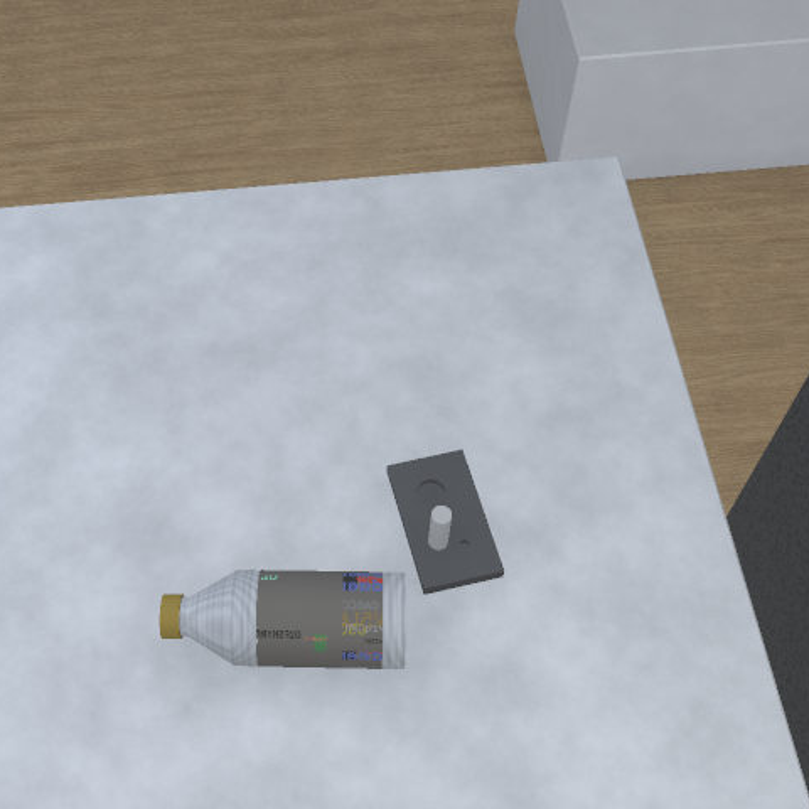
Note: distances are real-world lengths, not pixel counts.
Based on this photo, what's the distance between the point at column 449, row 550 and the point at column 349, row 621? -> 11.4 centimeters
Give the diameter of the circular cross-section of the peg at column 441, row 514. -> 1.4 centimeters
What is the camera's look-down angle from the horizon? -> 58 degrees
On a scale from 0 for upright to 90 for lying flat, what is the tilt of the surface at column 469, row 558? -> 89 degrees
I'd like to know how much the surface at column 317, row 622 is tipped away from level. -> 26 degrees
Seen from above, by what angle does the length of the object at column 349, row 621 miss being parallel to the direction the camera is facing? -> 86 degrees
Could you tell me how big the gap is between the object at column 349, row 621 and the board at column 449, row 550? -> 1.7 centimeters
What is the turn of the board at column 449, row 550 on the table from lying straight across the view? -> 75 degrees
